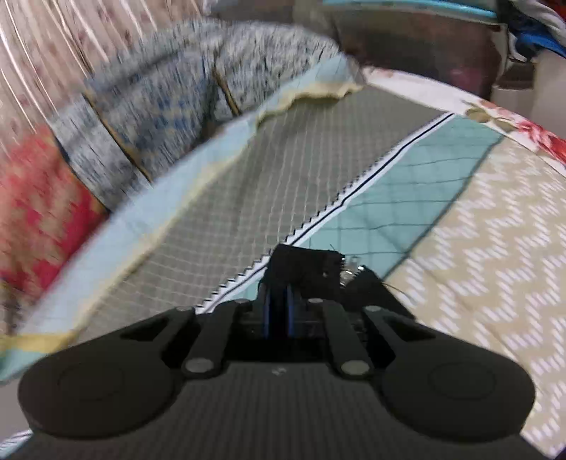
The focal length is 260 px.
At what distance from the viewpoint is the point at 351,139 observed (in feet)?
0.860

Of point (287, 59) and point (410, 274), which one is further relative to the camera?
point (287, 59)

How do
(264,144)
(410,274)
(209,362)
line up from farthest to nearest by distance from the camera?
(264,144) > (410,274) > (209,362)

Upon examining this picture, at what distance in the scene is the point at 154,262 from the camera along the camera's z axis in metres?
0.239

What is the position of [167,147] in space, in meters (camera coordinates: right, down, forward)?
(-0.168, -0.123, 0.338)

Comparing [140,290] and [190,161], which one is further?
[190,161]

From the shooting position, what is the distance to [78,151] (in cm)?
29.6

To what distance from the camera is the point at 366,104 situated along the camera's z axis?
0.973 ft

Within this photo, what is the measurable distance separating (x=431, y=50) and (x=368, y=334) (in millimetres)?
466

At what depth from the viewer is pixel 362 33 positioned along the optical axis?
0.384 meters

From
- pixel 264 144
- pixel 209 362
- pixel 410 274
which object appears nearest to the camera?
pixel 209 362

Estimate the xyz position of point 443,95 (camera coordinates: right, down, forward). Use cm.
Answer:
(21.9, -19.0, 28.1)

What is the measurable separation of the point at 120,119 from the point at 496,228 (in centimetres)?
47.7

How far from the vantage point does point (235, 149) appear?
0.995ft

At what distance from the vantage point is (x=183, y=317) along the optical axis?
0.260ft

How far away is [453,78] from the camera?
1.055 ft

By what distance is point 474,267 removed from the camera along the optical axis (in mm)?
155

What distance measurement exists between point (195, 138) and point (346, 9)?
14.96 inches

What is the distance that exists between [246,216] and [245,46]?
0.303 m

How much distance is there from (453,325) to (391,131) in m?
0.207

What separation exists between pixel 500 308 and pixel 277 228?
18.5cm

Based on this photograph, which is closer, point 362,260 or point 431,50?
point 362,260

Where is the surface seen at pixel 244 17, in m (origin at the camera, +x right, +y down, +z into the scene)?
(-0.116, -0.614, 0.562)
